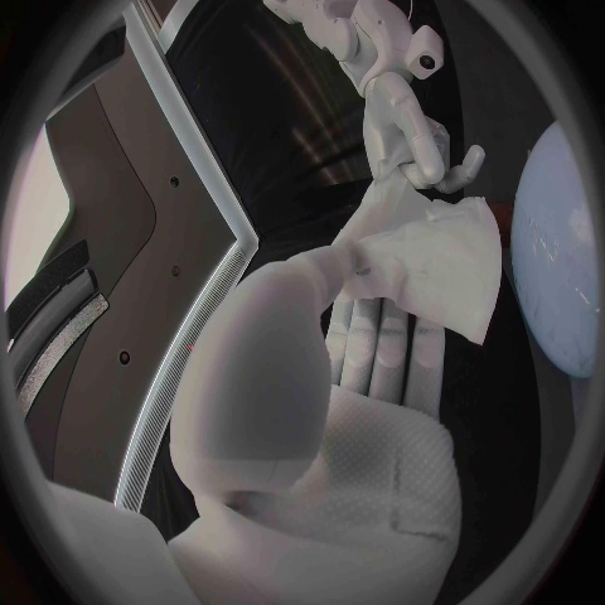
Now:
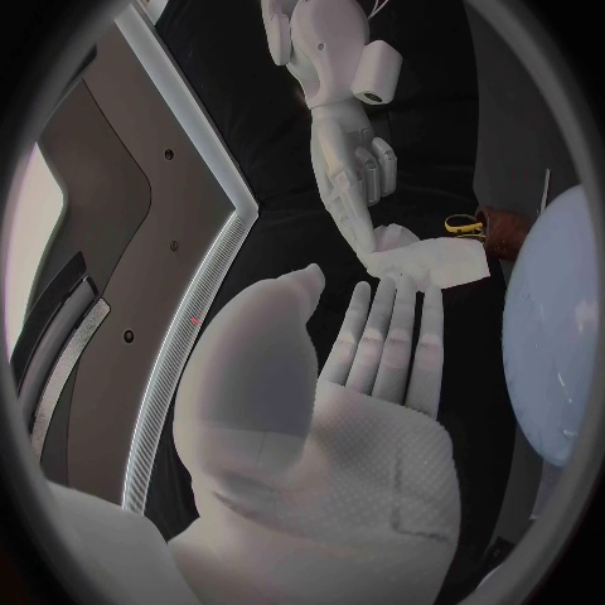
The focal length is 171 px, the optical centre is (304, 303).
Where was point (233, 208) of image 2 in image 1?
[235, 239]
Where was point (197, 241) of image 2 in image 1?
[198, 269]
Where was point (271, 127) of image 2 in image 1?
[272, 162]
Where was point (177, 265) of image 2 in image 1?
[177, 291]
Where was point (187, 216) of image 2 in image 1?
[189, 243]
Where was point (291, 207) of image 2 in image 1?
[291, 239]
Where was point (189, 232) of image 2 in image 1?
[191, 260]
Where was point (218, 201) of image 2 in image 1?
[220, 232]
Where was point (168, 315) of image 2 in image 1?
[166, 341]
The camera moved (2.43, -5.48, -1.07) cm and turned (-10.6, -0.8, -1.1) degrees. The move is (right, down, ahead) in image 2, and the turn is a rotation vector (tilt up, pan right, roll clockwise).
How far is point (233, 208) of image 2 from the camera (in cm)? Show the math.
In image 1: (235, 239)
Lens distortion: too large to triangulate
Depth by eye ≈ 128.1 cm
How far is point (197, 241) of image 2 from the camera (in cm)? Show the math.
In image 1: (198, 269)
Lens distortion: too large to triangulate
Depth by eye ≈ 108.7 cm
